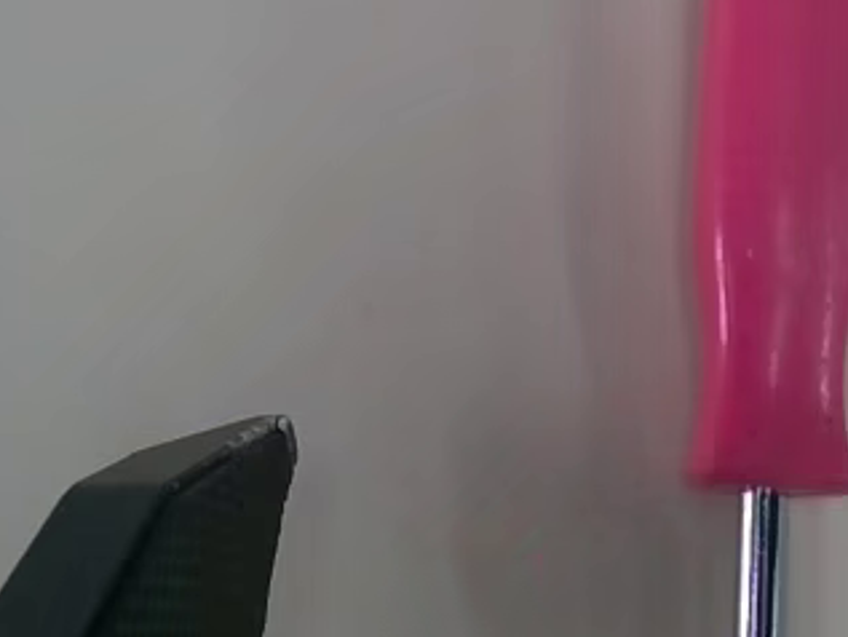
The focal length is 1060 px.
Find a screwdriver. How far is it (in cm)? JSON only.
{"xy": [782, 129], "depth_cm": 12.0}
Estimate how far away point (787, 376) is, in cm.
11.9
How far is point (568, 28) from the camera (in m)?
0.140
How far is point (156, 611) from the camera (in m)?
0.069
